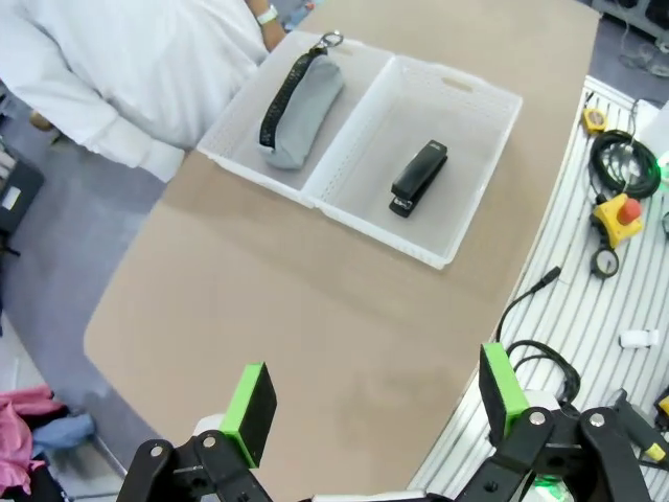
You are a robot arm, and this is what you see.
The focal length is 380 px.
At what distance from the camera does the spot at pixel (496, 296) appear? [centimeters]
48.4cm.

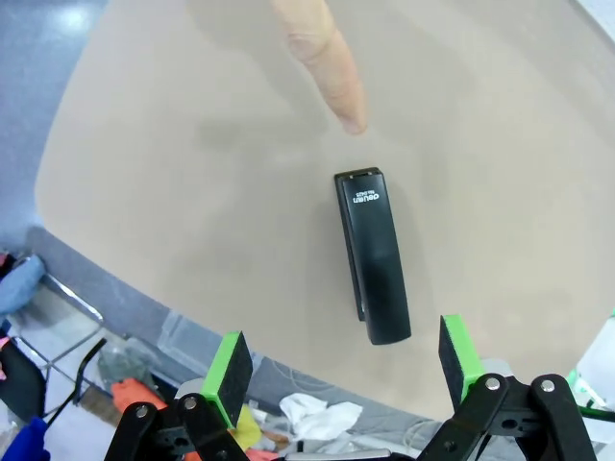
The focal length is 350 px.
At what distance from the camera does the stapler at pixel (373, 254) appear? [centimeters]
21.6cm.

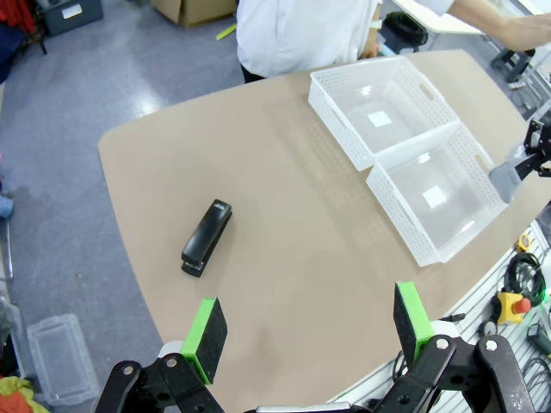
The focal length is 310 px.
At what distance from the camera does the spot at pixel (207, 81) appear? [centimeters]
182.4cm.

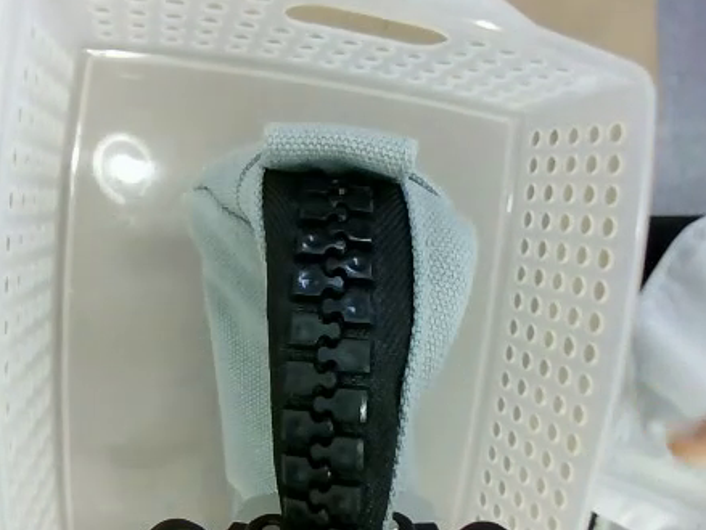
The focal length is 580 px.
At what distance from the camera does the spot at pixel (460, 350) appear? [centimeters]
25.5cm.

